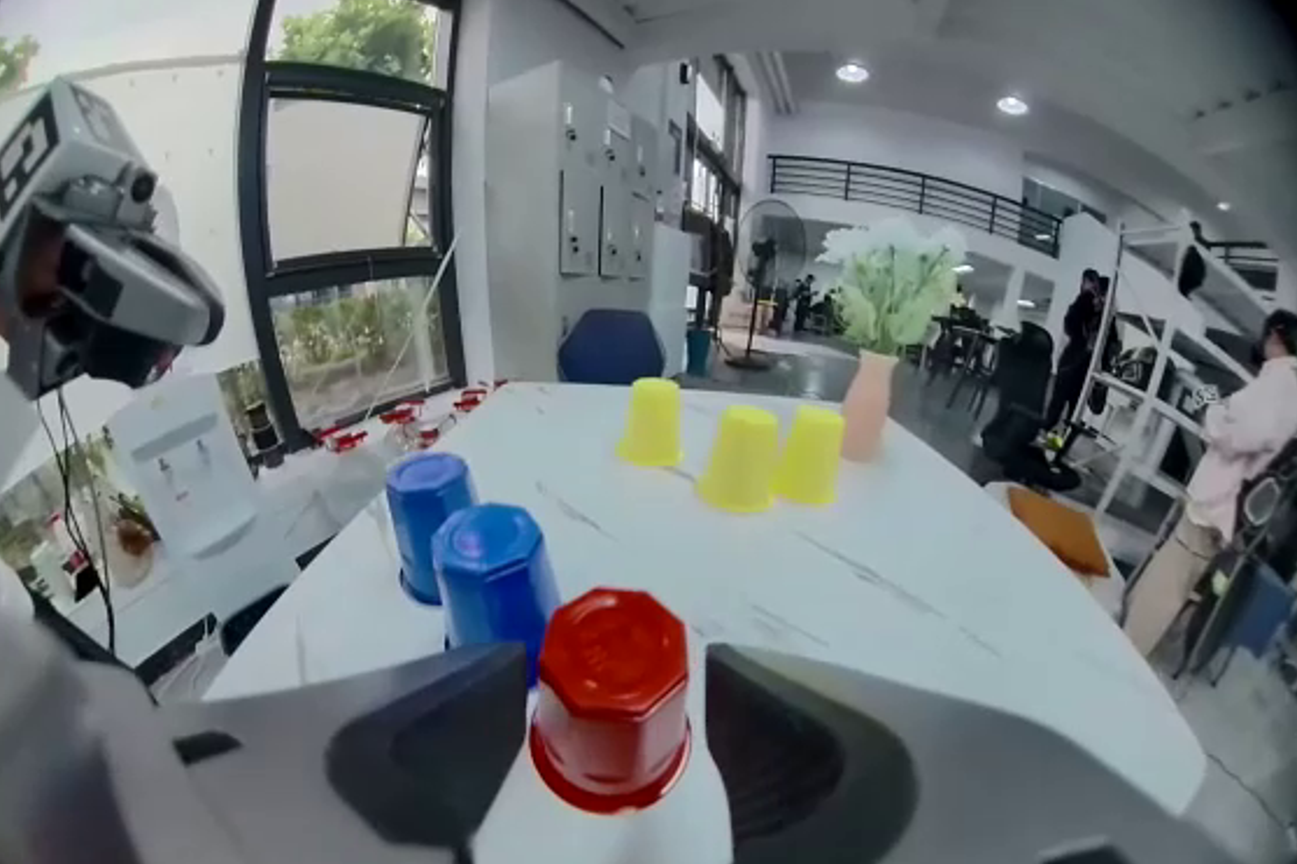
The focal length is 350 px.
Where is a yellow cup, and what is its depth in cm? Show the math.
Pixel: (736, 476)
Edges: (728, 509), (761, 411)
Apparent size = √((761 − 728)² + (509 − 411)²) = 103 px
Physical size ≈ 8.8 cm
Depth = focal length × physical size ÷ apparent size = 350 × 8.8 ÷ 103 = 29.9 cm
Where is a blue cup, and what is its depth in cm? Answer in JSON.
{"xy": [427, 490], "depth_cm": 17.7}
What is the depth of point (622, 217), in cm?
153.7
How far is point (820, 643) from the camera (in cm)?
18.0
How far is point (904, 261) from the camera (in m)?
0.287
